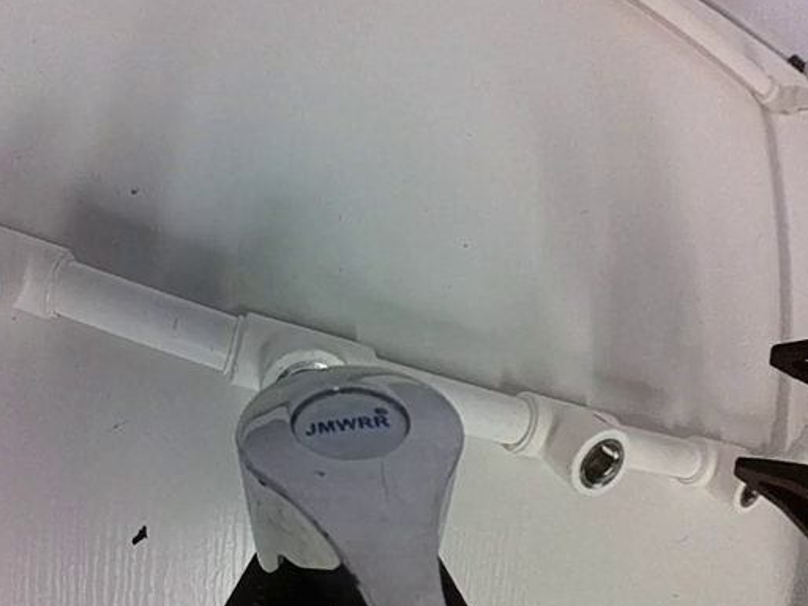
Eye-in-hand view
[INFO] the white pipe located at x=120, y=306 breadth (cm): 2.4
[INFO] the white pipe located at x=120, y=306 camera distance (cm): 22.2
